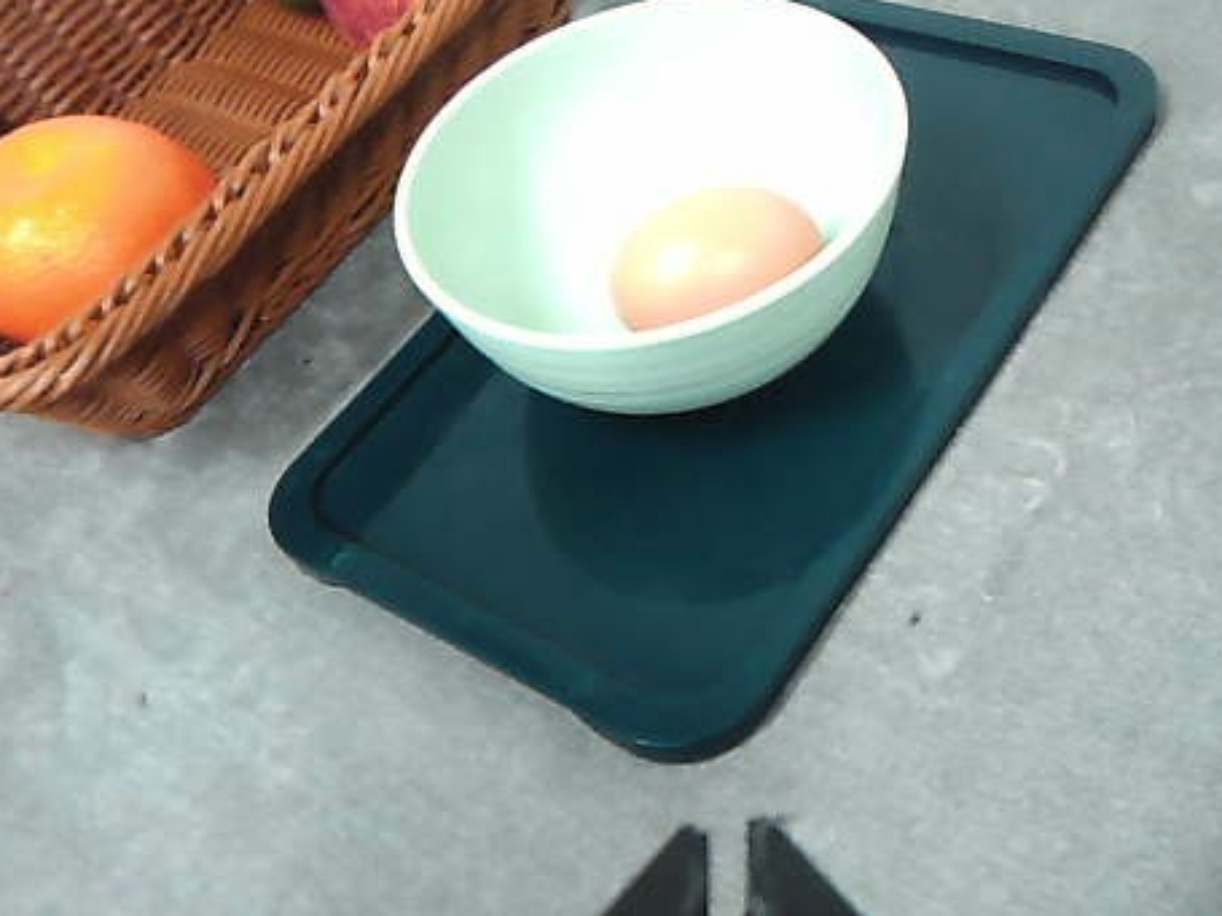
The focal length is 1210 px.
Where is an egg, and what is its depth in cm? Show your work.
Position in the image: (721, 245)
Edges: (613, 298), (798, 205)
Apparent span = √((798 − 613)² + (298 − 205)²) = 207 px
Actual span ≈ 5.4 cm
Depth = focal length × actual span ÷ apparent span = 1210 × 5.4 ÷ 207 = 31.6 cm
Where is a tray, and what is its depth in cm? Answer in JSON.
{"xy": [651, 568], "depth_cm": 31.2}
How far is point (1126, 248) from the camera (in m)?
0.346
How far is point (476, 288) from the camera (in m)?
0.329
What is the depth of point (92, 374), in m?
0.316
